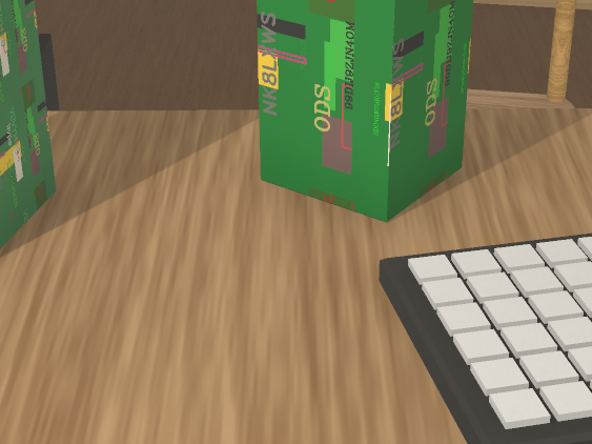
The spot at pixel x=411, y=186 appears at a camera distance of 58 centimeters.
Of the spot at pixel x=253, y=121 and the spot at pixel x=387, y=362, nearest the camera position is the spot at pixel x=387, y=362.
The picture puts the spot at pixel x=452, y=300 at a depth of 48 centimeters.
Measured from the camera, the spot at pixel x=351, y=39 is 54 centimeters away.
